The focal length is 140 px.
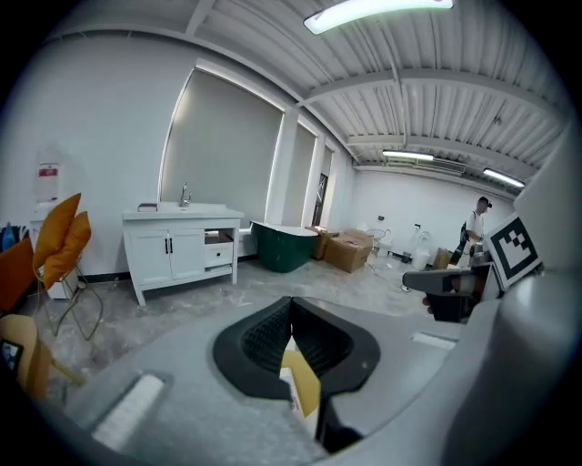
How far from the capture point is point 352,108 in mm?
1807

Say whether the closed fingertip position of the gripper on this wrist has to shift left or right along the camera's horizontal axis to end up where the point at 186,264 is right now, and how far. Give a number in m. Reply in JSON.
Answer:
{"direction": "left", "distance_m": 0.860}

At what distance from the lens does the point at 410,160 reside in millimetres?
2814

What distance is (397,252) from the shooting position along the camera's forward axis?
352.8 cm

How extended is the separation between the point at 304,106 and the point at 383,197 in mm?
3360

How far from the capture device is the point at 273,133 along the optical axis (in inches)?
71.61

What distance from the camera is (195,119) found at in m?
1.05

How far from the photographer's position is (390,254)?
364.3cm

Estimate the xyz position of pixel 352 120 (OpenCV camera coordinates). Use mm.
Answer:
(1200, -2213, 2160)

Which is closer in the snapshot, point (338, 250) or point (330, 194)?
point (338, 250)

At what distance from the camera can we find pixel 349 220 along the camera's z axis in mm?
4402

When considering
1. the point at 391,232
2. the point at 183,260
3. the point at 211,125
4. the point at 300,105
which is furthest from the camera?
the point at 391,232

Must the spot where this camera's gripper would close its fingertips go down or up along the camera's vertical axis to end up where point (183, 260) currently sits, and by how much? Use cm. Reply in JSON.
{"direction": "down", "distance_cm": 17.5}

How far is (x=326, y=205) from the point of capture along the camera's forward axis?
349.1cm

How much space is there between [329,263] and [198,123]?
272.0cm

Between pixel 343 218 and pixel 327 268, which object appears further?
pixel 343 218

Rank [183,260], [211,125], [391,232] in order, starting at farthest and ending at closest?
[391,232], [211,125], [183,260]

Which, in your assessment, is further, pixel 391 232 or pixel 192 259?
pixel 391 232

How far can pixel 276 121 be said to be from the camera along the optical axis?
5.897ft

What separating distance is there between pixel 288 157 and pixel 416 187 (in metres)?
3.84

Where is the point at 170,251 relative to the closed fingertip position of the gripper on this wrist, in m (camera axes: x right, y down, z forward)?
(-0.917, 0.093, 0.725)

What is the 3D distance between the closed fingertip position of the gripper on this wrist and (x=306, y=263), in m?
2.14

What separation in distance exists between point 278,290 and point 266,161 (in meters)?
1.77

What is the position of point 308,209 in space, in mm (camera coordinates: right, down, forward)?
(361, -476, 2884)

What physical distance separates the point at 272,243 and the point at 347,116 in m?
2.72

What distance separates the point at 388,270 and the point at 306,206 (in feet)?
7.10

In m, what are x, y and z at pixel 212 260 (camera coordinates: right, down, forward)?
(-0.705, 0.254, 1.115)
